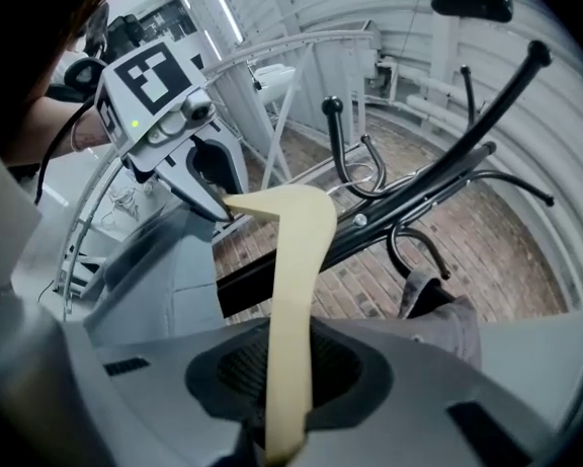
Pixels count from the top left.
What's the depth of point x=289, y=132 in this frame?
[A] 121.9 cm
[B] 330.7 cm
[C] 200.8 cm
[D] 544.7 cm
A
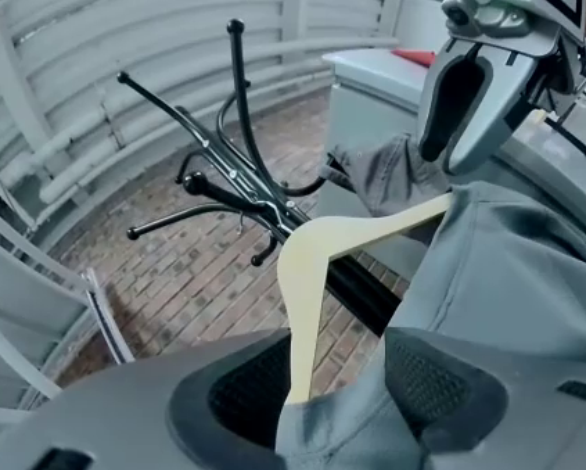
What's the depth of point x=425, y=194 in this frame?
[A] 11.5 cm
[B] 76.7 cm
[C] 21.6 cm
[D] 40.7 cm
C
